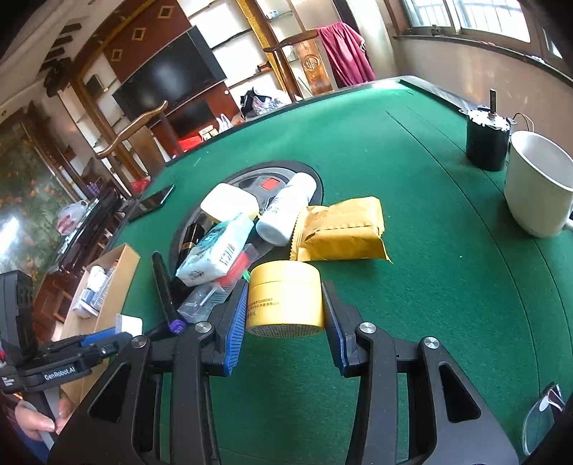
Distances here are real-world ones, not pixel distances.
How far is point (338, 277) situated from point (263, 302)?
8.6 cm

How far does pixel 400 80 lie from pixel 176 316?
67.8 cm

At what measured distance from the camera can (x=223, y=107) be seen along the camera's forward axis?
75.40 inches

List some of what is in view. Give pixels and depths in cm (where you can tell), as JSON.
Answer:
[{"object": "white mug", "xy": [537, 186]}, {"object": "white bottle", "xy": [286, 207], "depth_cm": 19.7}, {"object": "tissue pack", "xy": [215, 250], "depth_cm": 16.5}, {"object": "white case", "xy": [229, 203], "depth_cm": 23.5}, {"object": "yellow jar", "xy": [285, 297], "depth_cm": 9.6}, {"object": "black motor", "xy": [487, 142]}]

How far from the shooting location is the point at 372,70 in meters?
0.834

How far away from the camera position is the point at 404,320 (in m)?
0.121

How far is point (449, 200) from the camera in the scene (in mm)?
162

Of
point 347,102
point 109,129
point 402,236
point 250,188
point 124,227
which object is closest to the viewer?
point 402,236

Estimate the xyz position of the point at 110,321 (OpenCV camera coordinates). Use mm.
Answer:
(-236, 121, 216)

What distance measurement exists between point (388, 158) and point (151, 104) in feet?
8.111

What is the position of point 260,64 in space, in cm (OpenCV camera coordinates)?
(-20.9, -156.7, 160.4)

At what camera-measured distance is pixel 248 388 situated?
0.129 meters

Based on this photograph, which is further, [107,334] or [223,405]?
[107,334]

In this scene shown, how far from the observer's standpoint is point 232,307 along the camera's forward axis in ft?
0.295

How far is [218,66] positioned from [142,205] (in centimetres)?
179.7

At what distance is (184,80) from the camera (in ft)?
5.215

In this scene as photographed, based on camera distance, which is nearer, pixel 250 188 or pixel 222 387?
pixel 222 387

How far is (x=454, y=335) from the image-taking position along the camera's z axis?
9.7cm
